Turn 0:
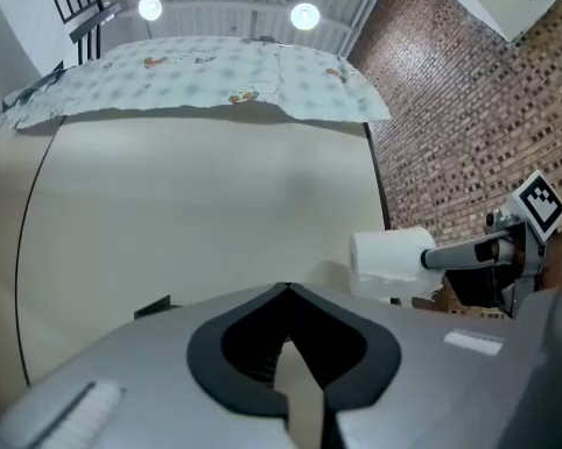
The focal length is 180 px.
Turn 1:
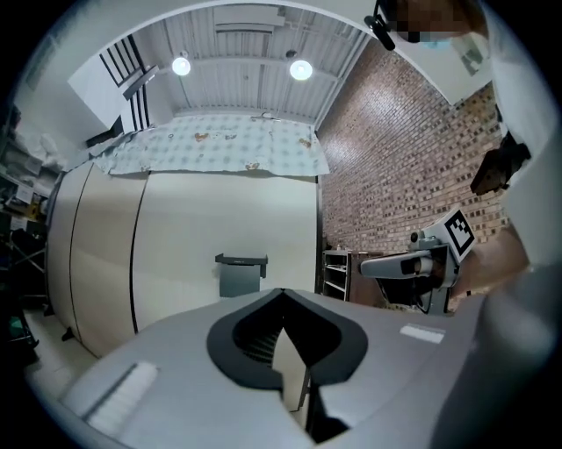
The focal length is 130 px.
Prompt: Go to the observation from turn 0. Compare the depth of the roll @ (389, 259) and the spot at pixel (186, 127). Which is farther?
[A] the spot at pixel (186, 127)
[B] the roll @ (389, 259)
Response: [A] the spot at pixel (186, 127)

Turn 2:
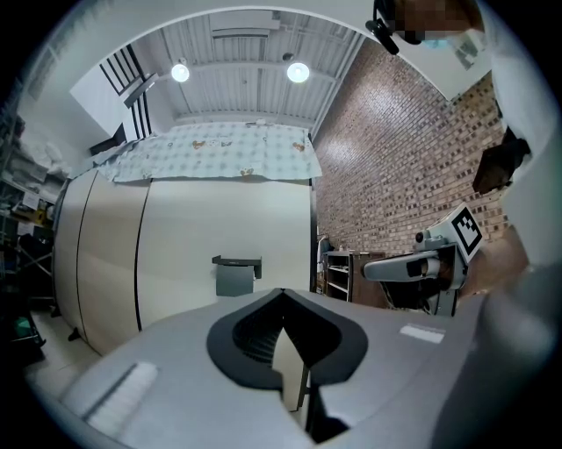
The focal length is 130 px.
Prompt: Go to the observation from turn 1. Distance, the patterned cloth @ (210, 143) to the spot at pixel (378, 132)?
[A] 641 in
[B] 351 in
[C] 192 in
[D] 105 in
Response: [D] 105 in

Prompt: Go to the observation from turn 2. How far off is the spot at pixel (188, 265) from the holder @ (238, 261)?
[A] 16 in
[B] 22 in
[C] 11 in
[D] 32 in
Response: [C] 11 in

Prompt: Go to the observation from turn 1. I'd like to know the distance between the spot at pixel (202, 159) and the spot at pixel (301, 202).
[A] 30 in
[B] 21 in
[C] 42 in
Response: [B] 21 in

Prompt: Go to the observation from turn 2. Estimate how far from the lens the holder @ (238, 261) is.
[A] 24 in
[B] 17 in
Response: [B] 17 in

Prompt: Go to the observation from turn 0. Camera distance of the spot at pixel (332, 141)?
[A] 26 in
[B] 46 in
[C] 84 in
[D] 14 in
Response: [D] 14 in

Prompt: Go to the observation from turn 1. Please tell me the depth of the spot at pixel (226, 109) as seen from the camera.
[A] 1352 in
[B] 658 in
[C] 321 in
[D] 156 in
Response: [D] 156 in

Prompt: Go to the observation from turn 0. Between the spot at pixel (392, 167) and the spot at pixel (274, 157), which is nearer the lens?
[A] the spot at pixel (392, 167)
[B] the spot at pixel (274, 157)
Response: [B] the spot at pixel (274, 157)

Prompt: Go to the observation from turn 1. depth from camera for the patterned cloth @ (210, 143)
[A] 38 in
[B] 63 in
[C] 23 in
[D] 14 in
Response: [C] 23 in

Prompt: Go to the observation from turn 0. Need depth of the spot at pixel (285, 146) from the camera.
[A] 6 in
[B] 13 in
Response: [B] 13 in

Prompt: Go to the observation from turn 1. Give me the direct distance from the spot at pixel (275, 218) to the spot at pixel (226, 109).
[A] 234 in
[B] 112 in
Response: [A] 234 in

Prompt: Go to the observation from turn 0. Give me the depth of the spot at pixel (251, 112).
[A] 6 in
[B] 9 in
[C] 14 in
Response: [C] 14 in

